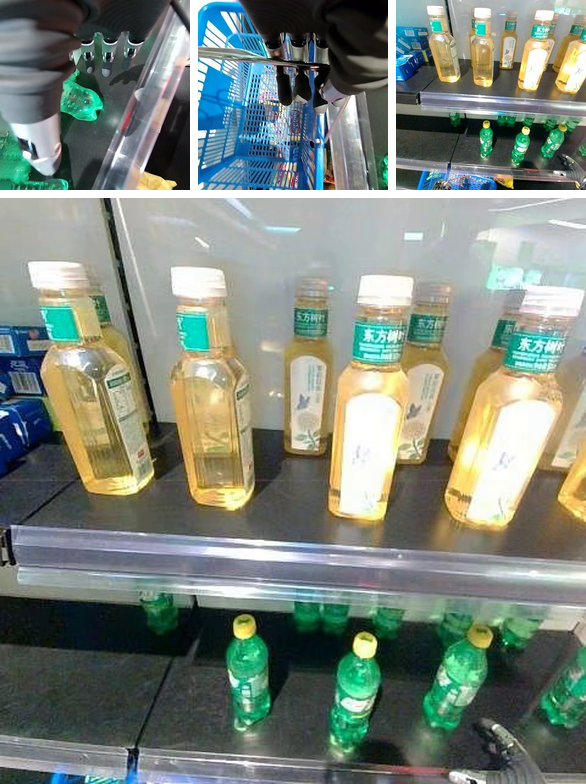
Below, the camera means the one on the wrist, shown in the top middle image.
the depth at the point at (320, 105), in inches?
Roughly 5.2 inches.

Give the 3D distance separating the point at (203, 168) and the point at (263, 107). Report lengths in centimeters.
Roughly 23.0 centimeters.

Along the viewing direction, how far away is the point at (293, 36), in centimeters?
Roughly 11.1 centimeters.

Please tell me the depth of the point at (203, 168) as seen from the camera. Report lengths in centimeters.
Roughly 27.5 centimeters.

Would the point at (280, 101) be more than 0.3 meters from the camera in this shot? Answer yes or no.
No.

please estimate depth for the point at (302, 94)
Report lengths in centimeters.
Roughly 13.0 centimeters.

